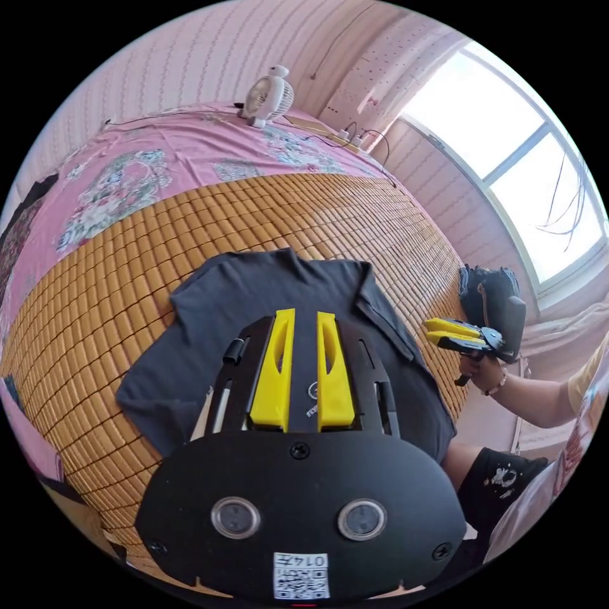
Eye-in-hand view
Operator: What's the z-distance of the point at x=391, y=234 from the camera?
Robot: 47.2 centimetres
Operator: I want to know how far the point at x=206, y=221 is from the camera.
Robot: 26.1 centimetres
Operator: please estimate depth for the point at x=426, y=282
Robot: 46.1 centimetres
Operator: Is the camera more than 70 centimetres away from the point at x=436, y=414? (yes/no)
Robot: no
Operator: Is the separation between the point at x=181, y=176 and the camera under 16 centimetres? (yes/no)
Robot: no
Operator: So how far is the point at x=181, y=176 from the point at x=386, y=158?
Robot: 152.3 centimetres
